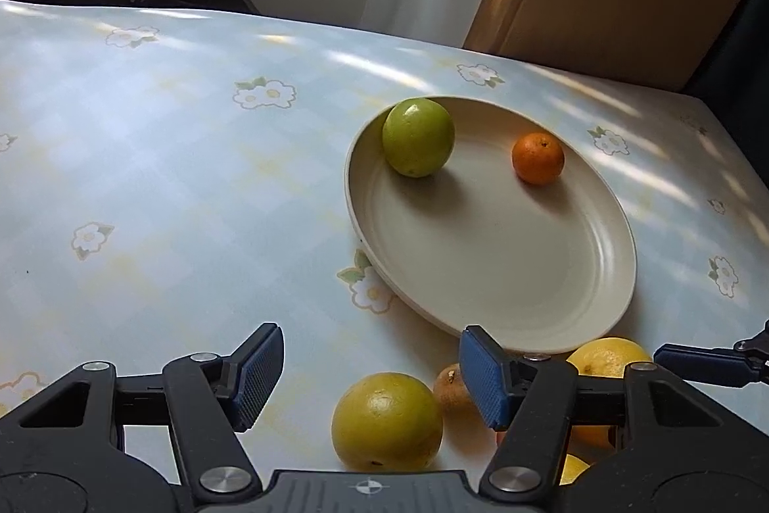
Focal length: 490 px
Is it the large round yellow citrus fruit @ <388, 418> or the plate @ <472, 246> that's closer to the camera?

the large round yellow citrus fruit

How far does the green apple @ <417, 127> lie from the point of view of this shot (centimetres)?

29.0 cm

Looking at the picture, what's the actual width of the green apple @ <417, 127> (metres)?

0.044 m

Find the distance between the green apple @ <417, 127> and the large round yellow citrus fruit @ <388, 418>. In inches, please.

6.9 in

